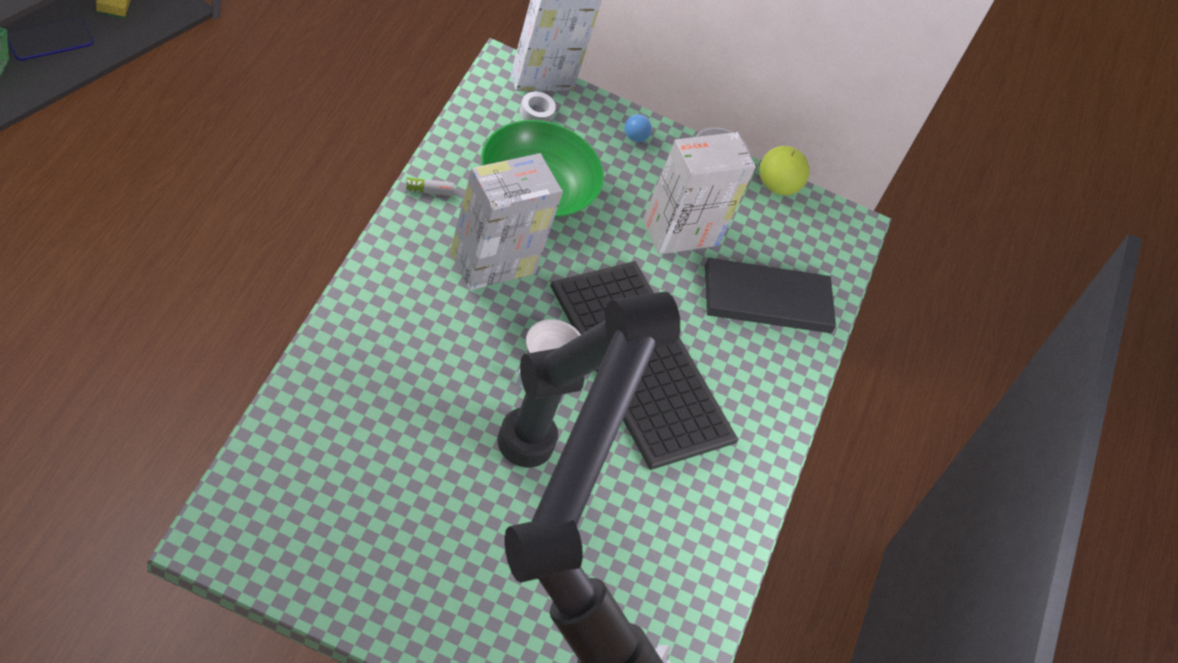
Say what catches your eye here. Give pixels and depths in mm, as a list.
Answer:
- ball (638, 128): 2370 mm

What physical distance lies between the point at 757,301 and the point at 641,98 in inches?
30.01

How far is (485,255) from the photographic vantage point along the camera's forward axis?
2.12 metres

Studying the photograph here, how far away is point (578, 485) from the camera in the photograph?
158.4cm

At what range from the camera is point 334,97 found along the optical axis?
3.37m

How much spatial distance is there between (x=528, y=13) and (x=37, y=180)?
3.995 feet

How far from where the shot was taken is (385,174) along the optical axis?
3.28 meters

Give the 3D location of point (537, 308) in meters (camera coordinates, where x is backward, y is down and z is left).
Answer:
(-2.179, -0.030, 0.069)

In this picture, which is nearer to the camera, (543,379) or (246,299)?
(543,379)

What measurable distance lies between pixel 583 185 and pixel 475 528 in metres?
0.57

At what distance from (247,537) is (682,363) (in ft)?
2.01

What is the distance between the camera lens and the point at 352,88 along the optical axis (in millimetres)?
3389

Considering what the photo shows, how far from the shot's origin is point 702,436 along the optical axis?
6.886 feet

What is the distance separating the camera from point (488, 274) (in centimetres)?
216.0

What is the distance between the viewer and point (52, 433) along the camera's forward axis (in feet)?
9.10

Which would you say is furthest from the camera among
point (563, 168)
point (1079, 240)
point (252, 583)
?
point (1079, 240)

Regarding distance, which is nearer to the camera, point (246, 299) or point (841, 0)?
point (841, 0)

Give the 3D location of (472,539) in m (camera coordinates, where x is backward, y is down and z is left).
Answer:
(-1.956, 0.247, 0.138)
